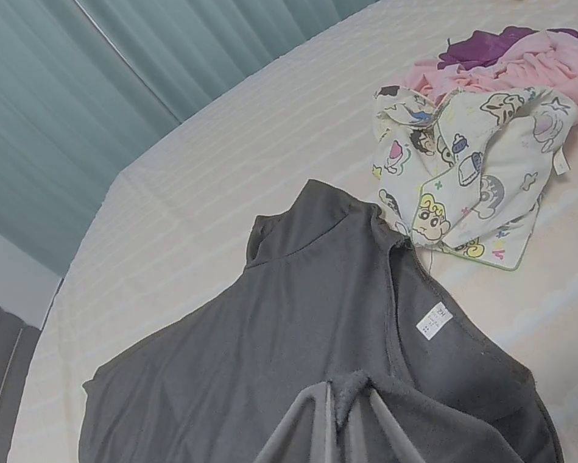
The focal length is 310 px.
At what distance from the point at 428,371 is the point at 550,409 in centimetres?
10.3

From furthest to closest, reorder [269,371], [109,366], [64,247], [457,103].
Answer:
[64,247] → [109,366] → [269,371] → [457,103]

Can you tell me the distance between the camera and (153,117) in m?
1.578

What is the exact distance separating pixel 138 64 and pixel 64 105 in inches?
19.92

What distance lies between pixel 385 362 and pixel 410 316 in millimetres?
49

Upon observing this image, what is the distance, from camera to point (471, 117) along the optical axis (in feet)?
0.804

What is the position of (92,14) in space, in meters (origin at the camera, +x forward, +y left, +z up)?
(1.191, 0.963, 1.000)

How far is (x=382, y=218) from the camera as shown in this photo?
1.148 ft

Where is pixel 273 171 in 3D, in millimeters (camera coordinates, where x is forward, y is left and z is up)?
(584, 30, 111)

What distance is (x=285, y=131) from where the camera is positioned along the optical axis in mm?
664

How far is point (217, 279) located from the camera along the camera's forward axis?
0.476 m

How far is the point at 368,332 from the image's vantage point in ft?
0.945

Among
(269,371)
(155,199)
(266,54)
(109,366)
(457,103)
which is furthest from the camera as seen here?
(266,54)

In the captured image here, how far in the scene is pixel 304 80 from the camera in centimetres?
81.7

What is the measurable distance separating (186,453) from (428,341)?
0.955ft

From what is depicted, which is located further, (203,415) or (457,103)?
(203,415)

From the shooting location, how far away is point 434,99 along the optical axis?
1.122 ft

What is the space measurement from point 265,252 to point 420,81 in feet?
1.126

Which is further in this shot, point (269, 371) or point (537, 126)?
point (269, 371)

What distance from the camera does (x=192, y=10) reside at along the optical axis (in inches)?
49.58

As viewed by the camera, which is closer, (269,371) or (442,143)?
(442,143)

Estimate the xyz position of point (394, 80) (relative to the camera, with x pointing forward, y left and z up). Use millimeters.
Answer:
(551, -201, 294)

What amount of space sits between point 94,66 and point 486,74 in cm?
174.6
